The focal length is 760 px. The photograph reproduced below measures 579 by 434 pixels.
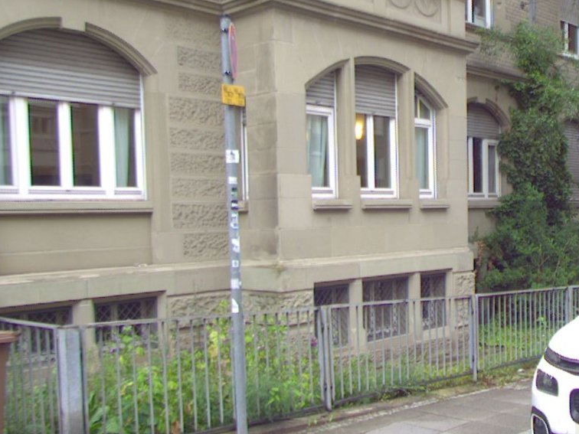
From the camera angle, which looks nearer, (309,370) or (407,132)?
(309,370)

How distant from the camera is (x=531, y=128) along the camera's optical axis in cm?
1363

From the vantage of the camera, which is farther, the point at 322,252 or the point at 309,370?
the point at 322,252

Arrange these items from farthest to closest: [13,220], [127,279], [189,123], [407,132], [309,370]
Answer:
[407,132]
[189,123]
[127,279]
[13,220]
[309,370]

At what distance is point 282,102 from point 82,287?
326cm

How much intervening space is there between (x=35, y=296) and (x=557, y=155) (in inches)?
468

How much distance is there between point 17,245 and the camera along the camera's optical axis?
868 cm

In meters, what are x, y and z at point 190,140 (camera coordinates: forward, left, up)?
(10.01, 1.24, 0.93)

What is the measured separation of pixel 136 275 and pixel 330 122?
3396 mm

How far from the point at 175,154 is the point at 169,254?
1226 mm

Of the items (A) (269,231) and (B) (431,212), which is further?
(B) (431,212)

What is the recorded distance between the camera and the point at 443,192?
12.2 meters

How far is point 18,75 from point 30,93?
0.69 feet

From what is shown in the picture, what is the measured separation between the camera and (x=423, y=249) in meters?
11.7

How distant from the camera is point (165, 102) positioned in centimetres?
985

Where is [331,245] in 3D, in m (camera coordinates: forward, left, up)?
(10.32, -0.59, -0.37)

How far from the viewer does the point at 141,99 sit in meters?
9.82

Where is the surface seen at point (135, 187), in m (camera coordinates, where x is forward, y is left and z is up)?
(9.80, 1.90, 0.35)

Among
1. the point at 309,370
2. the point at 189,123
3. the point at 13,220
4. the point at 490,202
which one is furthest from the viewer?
the point at 490,202

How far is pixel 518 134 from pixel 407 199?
17.5 feet

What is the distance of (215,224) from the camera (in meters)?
10.3

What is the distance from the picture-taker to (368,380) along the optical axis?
26.7 ft

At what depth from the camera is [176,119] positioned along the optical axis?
993 centimetres
